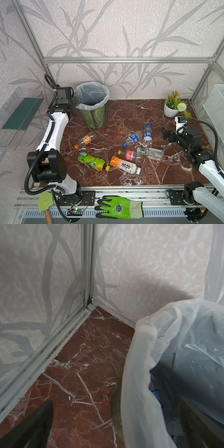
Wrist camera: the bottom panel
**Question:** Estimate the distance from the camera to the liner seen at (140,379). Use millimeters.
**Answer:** 113

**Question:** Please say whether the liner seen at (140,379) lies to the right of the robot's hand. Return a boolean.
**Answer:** True

